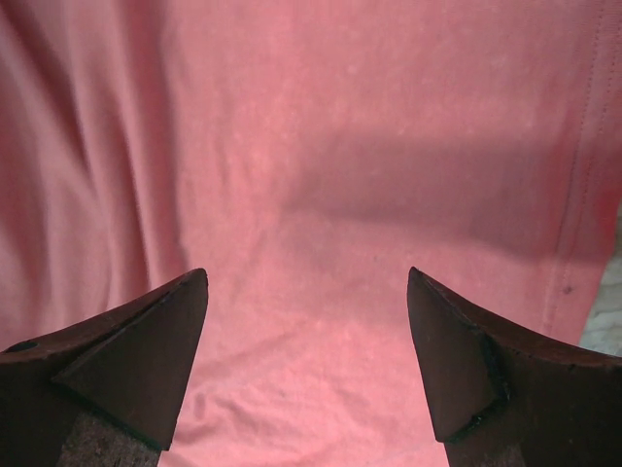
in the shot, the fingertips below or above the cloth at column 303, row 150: below
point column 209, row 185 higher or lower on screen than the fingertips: higher
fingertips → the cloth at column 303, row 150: 0.06 metres
